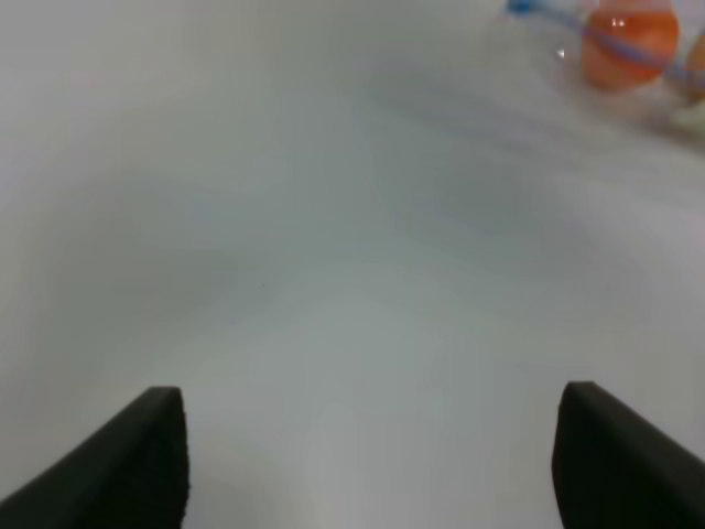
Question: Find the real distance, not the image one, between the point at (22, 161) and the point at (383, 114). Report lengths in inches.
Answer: 9.0 inches

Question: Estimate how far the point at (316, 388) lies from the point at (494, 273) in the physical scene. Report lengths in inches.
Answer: 5.1 inches

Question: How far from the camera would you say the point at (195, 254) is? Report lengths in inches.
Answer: 15.5 inches

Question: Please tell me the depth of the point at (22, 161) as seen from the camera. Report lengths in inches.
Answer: 16.2 inches

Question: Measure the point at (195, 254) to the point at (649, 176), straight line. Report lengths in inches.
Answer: 11.7 inches

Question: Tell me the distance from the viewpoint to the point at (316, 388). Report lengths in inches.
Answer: 14.0 inches

